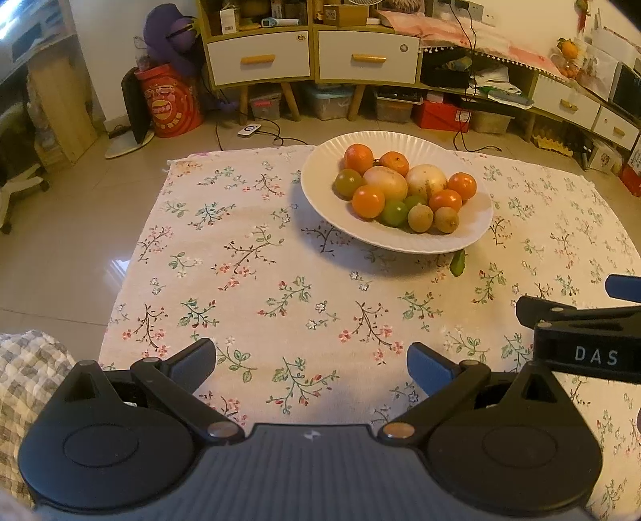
Which would be the incorrect pick if the instruction was 'take the one on the right in this view', the green leaf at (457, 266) or the orange fruit at (359, 158)? The orange fruit
If a scanner moves across this frame left to right, which of the green leaf or the orange fruit at (359, 158) gets scanned earlier? The orange fruit
If the camera panned left, would the orange tomato at (461, 181)'s distance from the centre of the view grow? Yes
